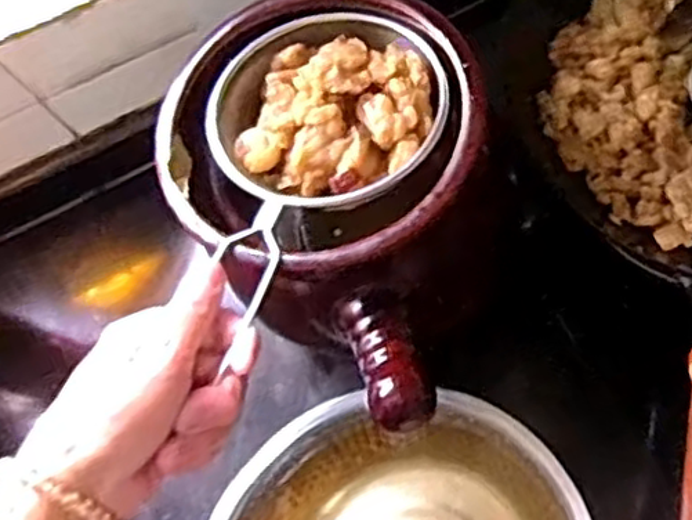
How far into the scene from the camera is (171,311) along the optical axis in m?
0.437

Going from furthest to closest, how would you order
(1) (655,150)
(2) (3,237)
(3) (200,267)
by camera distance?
1. (2) (3,237)
2. (1) (655,150)
3. (3) (200,267)

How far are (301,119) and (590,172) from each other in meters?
0.213

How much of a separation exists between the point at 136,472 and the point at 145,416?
2.6 cm

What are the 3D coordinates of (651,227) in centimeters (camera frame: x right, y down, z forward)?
(20.8, -2.1, 54.7)

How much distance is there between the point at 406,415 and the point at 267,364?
0.783ft

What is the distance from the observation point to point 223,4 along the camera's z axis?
0.660 metres

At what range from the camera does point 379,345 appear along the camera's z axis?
48.6 centimetres

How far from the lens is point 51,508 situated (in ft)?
1.258

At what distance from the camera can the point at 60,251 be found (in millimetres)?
831

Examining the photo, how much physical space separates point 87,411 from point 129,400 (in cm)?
1.7

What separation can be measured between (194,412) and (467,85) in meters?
0.224

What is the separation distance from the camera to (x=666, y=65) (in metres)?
0.598

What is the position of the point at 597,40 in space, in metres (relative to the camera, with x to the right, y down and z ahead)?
(0.189, -0.165, 0.599)

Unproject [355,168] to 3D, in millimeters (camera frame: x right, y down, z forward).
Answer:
(6, -53, 479)

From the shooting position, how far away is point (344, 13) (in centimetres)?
52.4

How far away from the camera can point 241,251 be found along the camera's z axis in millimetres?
468

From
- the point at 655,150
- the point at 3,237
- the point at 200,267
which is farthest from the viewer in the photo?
the point at 3,237

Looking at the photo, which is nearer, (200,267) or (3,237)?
(200,267)

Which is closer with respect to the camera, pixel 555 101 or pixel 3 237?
pixel 555 101

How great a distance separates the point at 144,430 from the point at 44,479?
0.042 metres

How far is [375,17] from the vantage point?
515 mm
